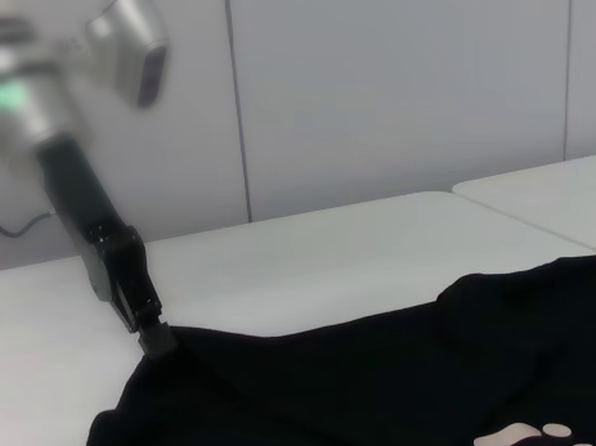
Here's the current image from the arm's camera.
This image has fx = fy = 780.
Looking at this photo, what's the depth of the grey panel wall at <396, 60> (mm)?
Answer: 865 millimetres.
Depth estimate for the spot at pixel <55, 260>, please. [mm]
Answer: 748 millimetres.
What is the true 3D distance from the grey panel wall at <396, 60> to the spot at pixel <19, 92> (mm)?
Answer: 486 millimetres.
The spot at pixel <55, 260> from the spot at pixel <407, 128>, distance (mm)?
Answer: 410 millimetres.
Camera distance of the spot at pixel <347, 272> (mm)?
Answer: 646 millimetres.
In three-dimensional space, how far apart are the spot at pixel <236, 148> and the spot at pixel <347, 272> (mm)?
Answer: 254 millimetres.
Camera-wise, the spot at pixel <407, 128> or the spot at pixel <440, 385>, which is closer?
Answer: The spot at pixel <440, 385>.
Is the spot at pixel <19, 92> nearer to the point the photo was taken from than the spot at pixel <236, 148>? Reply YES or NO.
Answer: YES.
